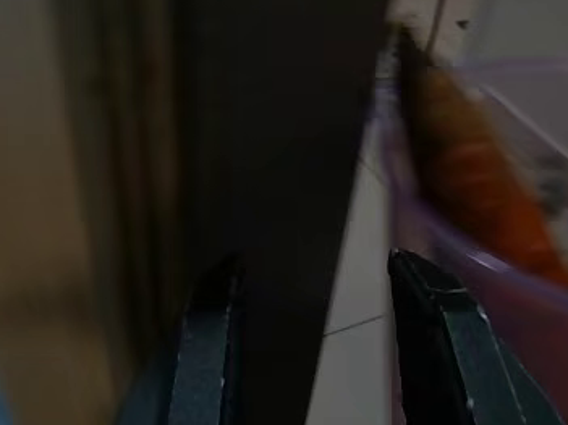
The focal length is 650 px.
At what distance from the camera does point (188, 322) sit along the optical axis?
0.273ft

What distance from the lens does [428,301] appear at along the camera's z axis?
0.09m

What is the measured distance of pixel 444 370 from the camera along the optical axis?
0.08 meters

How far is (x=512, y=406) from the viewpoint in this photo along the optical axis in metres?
0.07

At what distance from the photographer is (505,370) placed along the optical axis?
7.7 cm
